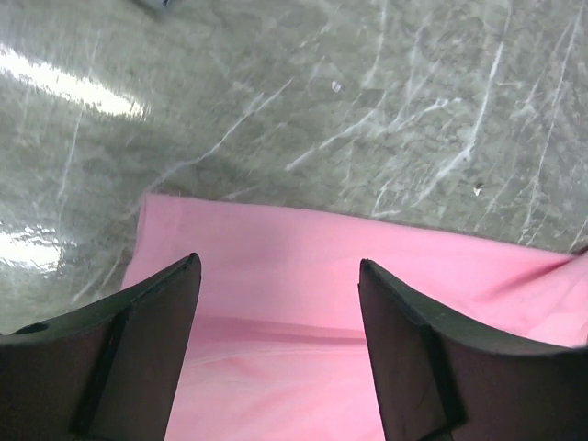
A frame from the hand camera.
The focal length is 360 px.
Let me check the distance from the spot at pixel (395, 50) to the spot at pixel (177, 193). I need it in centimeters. 18.5 cm
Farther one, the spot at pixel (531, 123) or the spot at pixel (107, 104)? the spot at pixel (531, 123)
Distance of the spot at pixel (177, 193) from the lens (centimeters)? 21.4 cm
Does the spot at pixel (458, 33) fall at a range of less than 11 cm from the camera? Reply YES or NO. NO
